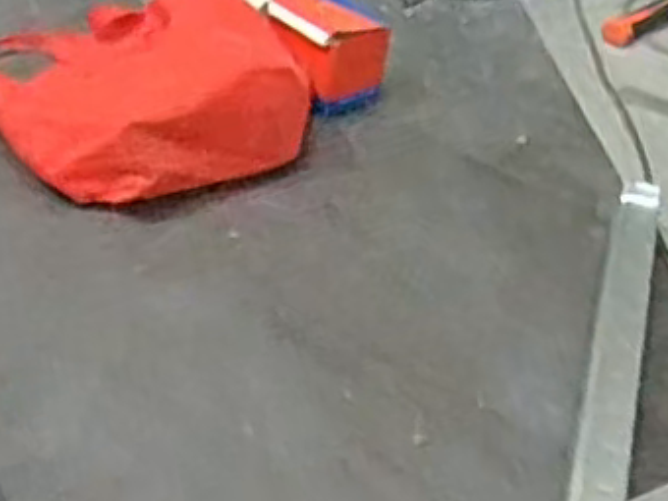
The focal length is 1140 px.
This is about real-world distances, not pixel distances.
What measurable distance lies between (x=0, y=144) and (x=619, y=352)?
0.67 meters

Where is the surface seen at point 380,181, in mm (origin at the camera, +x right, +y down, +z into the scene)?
(50, -75, 1274)

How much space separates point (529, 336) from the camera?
1.10m

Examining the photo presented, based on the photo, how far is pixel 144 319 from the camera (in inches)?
41.09

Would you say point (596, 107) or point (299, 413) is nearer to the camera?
point (299, 413)

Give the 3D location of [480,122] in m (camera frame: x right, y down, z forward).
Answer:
(0.172, -0.151, 1.394)

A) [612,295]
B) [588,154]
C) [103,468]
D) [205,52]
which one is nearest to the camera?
[103,468]

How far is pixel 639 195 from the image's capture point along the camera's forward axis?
123.3cm

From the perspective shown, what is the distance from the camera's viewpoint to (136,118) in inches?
45.53

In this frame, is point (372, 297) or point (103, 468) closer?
point (103, 468)

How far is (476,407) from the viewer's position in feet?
3.37

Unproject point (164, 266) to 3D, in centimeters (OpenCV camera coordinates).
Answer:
(-16.6, 1.5, 109.9)

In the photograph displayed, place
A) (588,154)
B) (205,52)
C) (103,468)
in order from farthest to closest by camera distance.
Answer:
(588,154) > (205,52) > (103,468)

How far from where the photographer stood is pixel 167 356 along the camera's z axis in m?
1.01

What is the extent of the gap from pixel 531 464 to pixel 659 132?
57.3 centimetres

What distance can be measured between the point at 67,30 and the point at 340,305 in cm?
54.8

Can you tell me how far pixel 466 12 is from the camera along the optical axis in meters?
1.61

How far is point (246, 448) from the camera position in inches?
37.12

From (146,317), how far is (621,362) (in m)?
0.42

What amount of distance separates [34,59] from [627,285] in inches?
28.00

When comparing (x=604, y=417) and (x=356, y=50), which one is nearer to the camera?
(x=604, y=417)

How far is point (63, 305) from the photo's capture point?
1048 millimetres

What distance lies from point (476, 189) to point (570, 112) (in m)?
0.21
